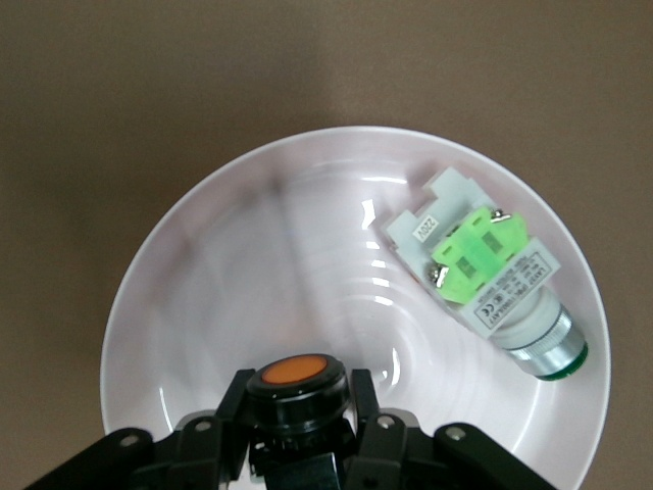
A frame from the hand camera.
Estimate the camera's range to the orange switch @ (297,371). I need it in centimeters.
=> Close to 13.3 cm.
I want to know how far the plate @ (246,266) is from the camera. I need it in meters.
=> Roughly 0.150 m.
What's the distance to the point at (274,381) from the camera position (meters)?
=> Maybe 0.129 m.
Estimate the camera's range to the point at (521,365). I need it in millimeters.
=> I'd estimate 143 mm.
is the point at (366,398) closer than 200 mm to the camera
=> yes
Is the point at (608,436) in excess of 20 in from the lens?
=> no
